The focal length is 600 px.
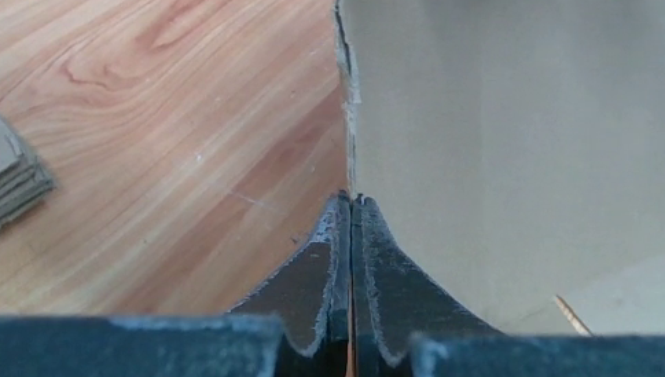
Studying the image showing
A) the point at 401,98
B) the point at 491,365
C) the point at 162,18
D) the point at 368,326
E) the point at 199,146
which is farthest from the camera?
the point at 162,18

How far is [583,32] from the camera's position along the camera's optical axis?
287 mm

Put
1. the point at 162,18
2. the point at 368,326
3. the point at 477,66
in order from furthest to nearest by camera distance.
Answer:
the point at 162,18 > the point at 477,66 > the point at 368,326

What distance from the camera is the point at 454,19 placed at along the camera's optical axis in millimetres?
247

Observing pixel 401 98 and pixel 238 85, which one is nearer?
pixel 401 98

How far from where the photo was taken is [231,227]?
28.4 cm

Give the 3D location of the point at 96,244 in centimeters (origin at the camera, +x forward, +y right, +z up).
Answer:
(26.5, -10.2, -2.4)

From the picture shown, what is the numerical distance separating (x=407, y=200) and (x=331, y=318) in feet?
0.592

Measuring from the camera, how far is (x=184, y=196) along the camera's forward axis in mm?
284

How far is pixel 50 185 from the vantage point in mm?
245

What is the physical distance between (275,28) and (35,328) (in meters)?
0.321

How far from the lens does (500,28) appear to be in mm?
264

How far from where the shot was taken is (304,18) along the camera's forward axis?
0.349 meters

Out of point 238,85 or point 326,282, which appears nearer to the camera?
point 326,282

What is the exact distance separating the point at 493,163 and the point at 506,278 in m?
0.061

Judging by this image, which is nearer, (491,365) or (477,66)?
(491,365)

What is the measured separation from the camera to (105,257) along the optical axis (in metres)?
0.264

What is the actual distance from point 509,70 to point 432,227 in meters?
0.083

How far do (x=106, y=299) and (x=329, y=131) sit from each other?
0.447ft

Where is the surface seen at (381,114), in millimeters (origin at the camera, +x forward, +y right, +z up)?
(233, 19, 29)

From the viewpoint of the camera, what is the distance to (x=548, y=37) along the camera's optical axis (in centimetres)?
28.0

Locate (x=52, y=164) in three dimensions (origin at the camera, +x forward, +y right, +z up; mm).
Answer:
(273, -126, 11)

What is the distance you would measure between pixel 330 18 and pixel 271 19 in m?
0.037
